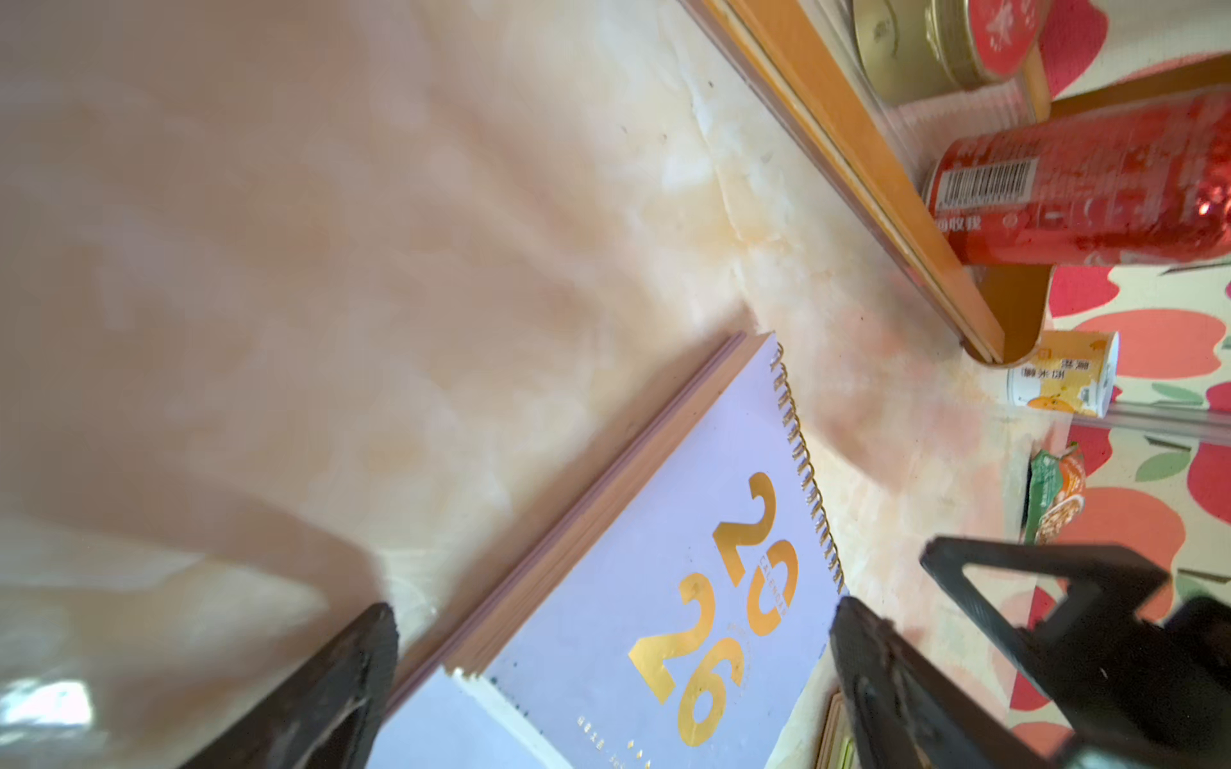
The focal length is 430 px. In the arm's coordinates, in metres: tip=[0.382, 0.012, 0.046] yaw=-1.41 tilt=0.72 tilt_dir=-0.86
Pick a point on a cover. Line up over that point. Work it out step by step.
Cover: at (599, 633)
Spot straight below the gripper: (561, 577)
Gap right in the image ≈ 0.012 m
Gap up in the image ≈ -0.020 m
Image right, in the arm's axes = (cos(yaw), sin(yaw)) = (cos(-1.41), sin(-1.41)) = (0.160, -0.987)
Image up, in the arm's axes = (-sin(yaw), cos(yaw)) = (0.987, 0.160)
Move = gap right × image right + gap up × image up = 0.012 × (0.160, -0.987) + (-0.020) × (0.987, 0.160) = (-0.018, -0.015) m
Target = tip + move = (0.382, 0.012) + (-0.018, -0.015) = (0.364, -0.003) m
Distance to move = √((-0.018)² + (-0.015)²) = 0.023 m
Lined up to begin with (within 0.02 m)? 0.023 ≥ 0.02, so no
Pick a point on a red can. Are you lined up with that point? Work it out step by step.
Red can: at (1080, 187)
Spot straight below the gripper: (561, 577)
Gap right in the image ≈ 0.229 m
Gap up in the image ≈ 0.114 m
Image right, in the arm's axes = (cos(yaw), sin(yaw)) = (cos(-1.41), sin(-1.41)) = (0.160, -0.987)
Image up, in the arm's axes = (-sin(yaw), cos(yaw)) = (0.987, 0.160)
Move = gap right × image right + gap up × image up = 0.229 × (0.160, -0.987) + 0.114 × (0.987, 0.160) = (0.149, -0.208) m
Target = tip + move = (0.382, 0.012) + (0.149, -0.208) = (0.531, -0.196) m
Distance to move = √(0.149² + (-0.208)²) = 0.256 m
Lined up (within 0.02 m)? 0.256 ≥ 0.02, so no
